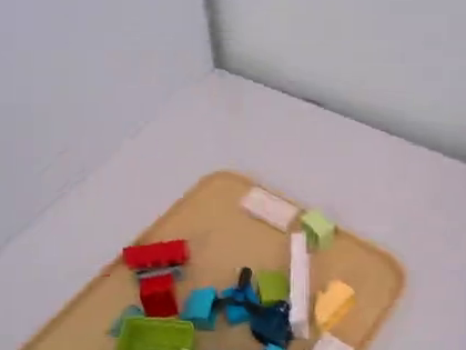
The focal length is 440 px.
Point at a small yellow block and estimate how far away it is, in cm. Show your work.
Position in the image: (333, 302)
Edge pixels: (315, 320), (349, 286)
Size in pixels = √((349 − 315)² + (320 − 286)²) = 48 px
Actual size ≈ 4.7 cm
Distance = focal length × actual size ÷ size in pixels = 440 × 4.7 ÷ 48 = 43.1 cm
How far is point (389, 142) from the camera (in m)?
0.570
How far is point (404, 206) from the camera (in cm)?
50.6
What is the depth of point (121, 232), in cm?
51.1
